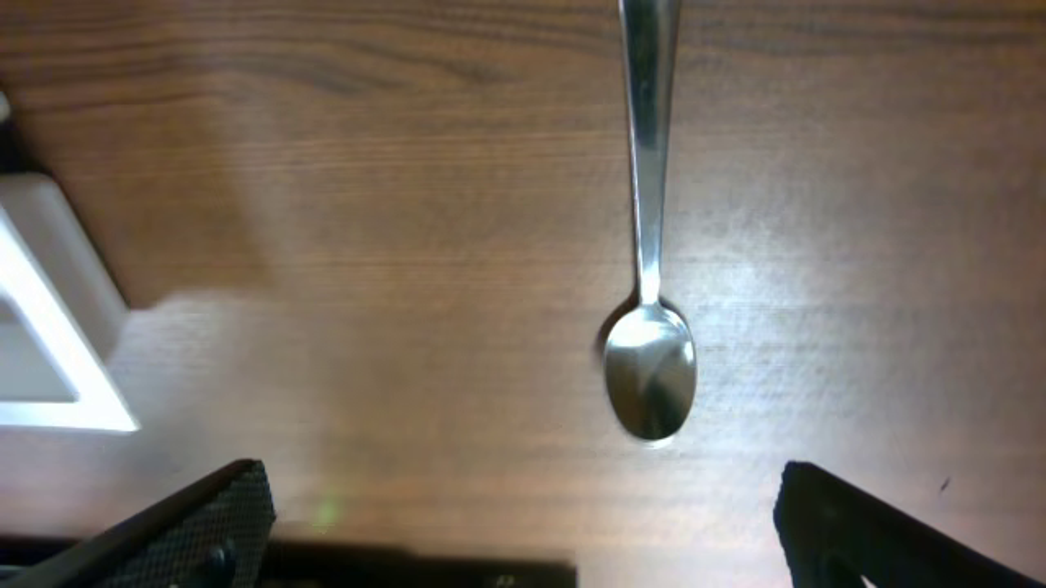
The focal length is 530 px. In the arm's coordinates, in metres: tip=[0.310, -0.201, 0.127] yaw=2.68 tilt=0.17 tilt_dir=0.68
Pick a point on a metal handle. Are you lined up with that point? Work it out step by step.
Metal handle: at (659, 49)
Where the gripper would land: (545, 193)
Offset right in the image ≈ 0.036 m
Offset up in the image ≈ 0.053 m
Image right, in the arm's axes = (cos(yaw), sin(yaw)) = (cos(2.68), sin(2.68)) = (-0.895, 0.445)
Image up, in the arm's axes = (-sin(yaw), cos(yaw)) = (-0.445, -0.895)
Move = offset right · image right + offset up · image up = 0.036 · (-0.895, 0.445) + 0.053 · (-0.445, -0.895) = (-0.056, -0.031) m
Goal = tip + move = (0.310, -0.201) + (-0.056, -0.031) = (0.254, -0.232) m
Distance to move = √((-0.056)² + (-0.031)²) = 0.064 m
Lined up (within 0.02 m)? 0.064 ≥ 0.02, so no
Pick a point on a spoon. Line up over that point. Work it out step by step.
Spoon: at (648, 351)
Where the gripper would land: (545, 193)
Offset right in the image ≈ 0.048 m
Offset up in the image ≈ -0.070 m
Image right, in the arm's axes = (cos(yaw), sin(yaw)) = (cos(2.68), sin(2.68)) = (-0.895, 0.445)
Image up, in the arm's axes = (-sin(yaw), cos(yaw)) = (-0.445, -0.895)
Move = offset right · image right + offset up · image up = 0.048 · (-0.895, 0.445) + (-0.070) · (-0.445, -0.895) = (-0.012, 0.084) m
Goal = tip + move = (0.310, -0.201) + (-0.012, 0.084) = (0.298, -0.117) m
Distance to move = √((-0.012)² + 0.084²) = 0.085 m
Lined up to begin with (within 0.02 m)? 0.085 ≥ 0.02, so no
